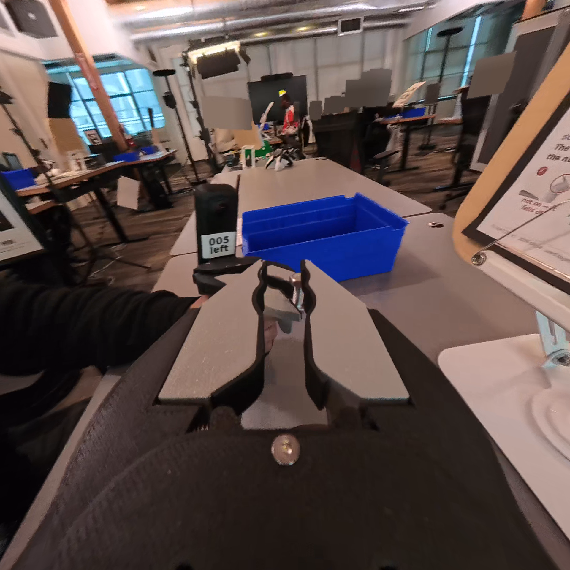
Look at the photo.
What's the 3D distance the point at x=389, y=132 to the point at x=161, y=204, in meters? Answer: 3.99
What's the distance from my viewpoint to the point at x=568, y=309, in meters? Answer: 0.15
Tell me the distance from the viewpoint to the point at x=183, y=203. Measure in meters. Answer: 4.02
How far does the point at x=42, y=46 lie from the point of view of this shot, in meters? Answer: 4.07
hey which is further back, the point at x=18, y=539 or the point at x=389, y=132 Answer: point at x=389, y=132
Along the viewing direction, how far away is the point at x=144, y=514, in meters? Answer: 0.04
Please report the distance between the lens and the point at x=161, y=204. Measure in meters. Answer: 3.93
